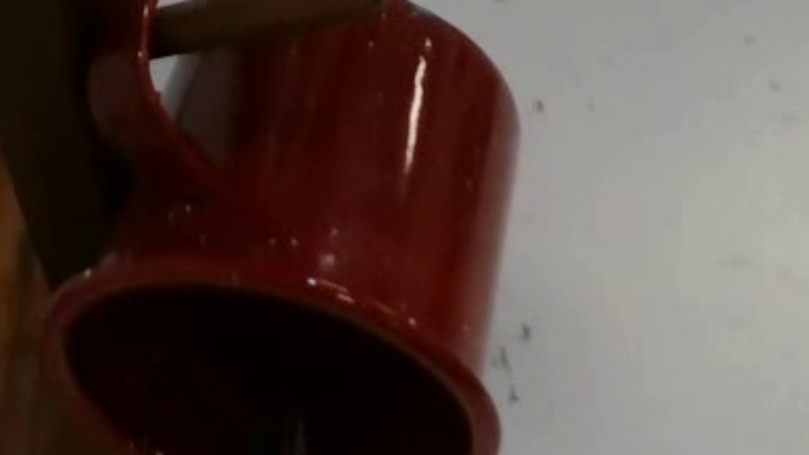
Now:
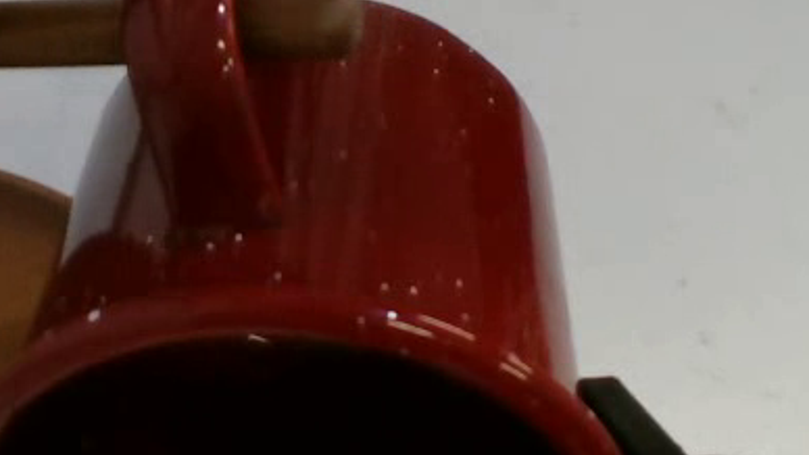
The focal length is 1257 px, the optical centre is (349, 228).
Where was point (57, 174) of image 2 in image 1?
hidden
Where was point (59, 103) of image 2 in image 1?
hidden
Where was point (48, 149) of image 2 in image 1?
hidden
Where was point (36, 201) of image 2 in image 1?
hidden
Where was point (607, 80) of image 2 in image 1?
out of view
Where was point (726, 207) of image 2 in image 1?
out of view
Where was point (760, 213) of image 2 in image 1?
out of view
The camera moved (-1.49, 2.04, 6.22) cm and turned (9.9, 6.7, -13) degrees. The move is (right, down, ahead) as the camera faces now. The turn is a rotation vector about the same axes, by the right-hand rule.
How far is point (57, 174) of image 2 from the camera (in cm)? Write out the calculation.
In image 1: hidden, so can't triangulate
Estimated depth ≈ 34.8 cm
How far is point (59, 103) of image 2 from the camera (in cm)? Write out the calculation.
In image 1: hidden, so can't triangulate
Estimated depth ≈ 36.5 cm
